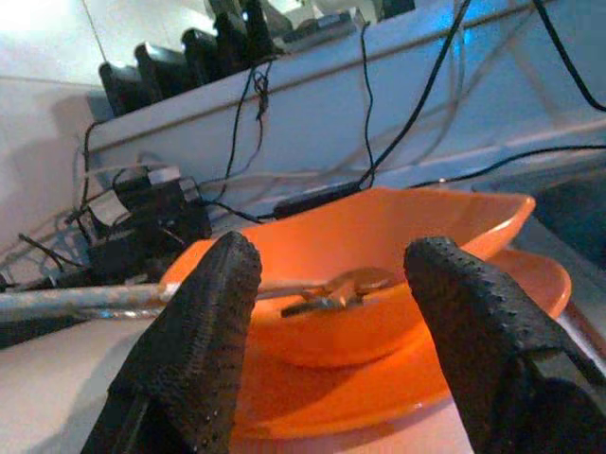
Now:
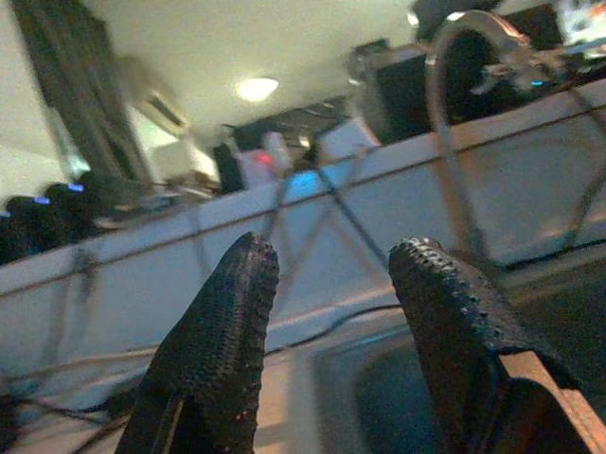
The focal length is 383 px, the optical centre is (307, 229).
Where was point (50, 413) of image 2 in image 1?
[233, 216]
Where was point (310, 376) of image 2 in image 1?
hidden
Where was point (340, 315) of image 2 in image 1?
[504, 156]
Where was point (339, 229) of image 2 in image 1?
[522, 57]
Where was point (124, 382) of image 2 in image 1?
[290, 197]
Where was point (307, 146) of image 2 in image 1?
out of view
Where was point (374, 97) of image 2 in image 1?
out of view
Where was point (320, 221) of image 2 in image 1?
[501, 48]
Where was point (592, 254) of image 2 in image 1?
out of view
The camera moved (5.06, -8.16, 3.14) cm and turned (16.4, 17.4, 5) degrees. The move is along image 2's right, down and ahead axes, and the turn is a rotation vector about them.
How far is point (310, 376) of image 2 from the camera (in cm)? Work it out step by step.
In image 1: hidden, so can't triangulate
Depth ≈ 43.4 cm
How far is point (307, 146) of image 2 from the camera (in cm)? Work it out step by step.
In image 1: out of view, so can't triangulate
Depth ≈ 54.6 cm
